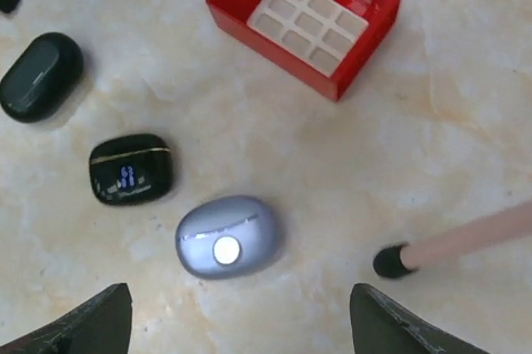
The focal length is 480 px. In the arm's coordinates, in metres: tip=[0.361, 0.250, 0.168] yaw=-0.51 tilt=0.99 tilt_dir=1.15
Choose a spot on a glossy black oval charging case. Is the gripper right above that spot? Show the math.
Glossy black oval charging case: pixel (42, 77)
Spot straight below the gripper: (277, 292)
Offset right in the image ≈ -0.152 m
Offset up in the image ≈ 0.138 m
Image right, in the arm's axes = (cos(yaw), sin(yaw)) = (cos(-0.51), sin(-0.51)) = (0.873, -0.488)
Image up, in the arm's axes = (-sin(yaw), cos(yaw)) = (0.488, 0.873)
Move = offset right · image right + offset up · image up = -0.152 · (0.873, -0.488) + 0.138 · (0.488, 0.873) = (-0.065, 0.195) m
New position = tip + move = (0.361, 0.250) + (-0.065, 0.195) = (0.296, 0.445) m
Distance to move = √((-0.065)² + 0.195²) = 0.206 m
Lined up (within 0.02 m)? 0.206 ≥ 0.02, so no
